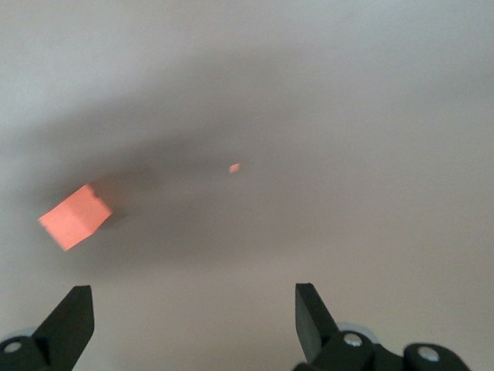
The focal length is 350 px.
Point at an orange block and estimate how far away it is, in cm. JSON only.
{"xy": [75, 219], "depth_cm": 47.3}
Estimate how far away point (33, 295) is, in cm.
65.3
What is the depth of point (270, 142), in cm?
45.3
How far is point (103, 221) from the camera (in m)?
0.552
